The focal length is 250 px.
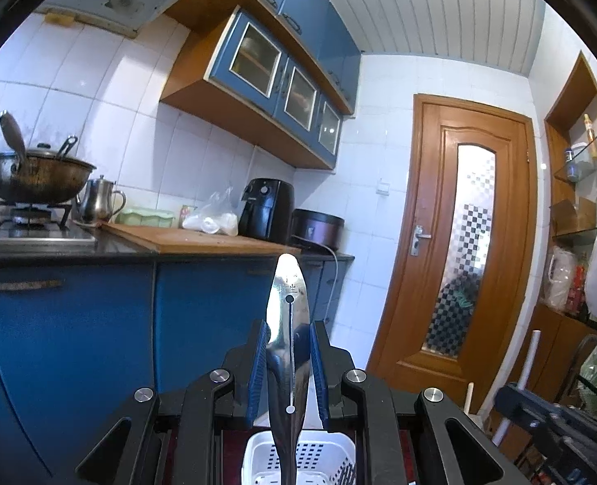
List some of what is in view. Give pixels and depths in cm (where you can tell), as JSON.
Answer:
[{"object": "wooden door", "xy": [467, 248], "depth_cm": 123.0}, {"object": "shiny metal utensil handle", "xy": [288, 308], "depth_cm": 11.7}, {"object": "white perforated caddy", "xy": [296, 472]}]

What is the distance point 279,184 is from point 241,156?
1.230 feet

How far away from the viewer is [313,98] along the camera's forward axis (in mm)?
1226

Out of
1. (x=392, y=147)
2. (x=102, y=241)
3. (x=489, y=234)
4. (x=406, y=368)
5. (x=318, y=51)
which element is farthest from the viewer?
(x=392, y=147)

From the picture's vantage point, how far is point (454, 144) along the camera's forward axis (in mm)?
1269

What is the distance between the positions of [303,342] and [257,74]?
1048mm

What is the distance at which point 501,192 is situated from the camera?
1.126m

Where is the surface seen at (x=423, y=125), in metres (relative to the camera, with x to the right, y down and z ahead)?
(0.803, -0.769, 1.363)

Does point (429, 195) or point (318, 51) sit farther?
point (429, 195)

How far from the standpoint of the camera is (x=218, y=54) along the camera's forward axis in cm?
66.8

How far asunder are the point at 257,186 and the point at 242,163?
0.306 metres

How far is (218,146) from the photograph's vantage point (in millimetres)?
1144

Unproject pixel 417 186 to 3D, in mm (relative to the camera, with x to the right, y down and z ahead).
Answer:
(715, -344, 1381)

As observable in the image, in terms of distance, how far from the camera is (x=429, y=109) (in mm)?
1338

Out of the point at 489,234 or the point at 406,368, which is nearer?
the point at 489,234

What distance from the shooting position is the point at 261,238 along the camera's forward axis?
3.503 feet

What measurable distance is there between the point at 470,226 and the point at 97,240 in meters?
1.627

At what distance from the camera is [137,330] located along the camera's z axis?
1.393 feet
